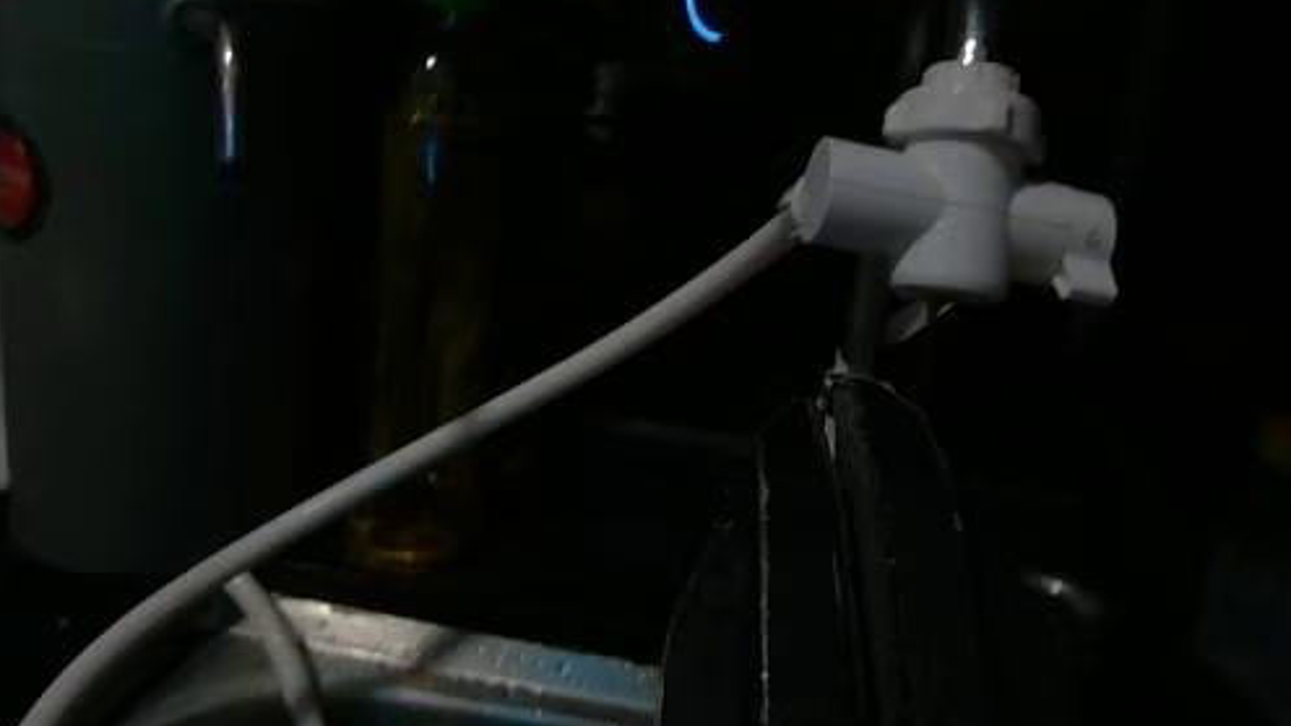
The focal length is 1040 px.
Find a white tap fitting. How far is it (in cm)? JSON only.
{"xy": [943, 204], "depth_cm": 25.8}
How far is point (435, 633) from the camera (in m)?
0.43
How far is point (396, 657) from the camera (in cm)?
42.4
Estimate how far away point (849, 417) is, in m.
0.09
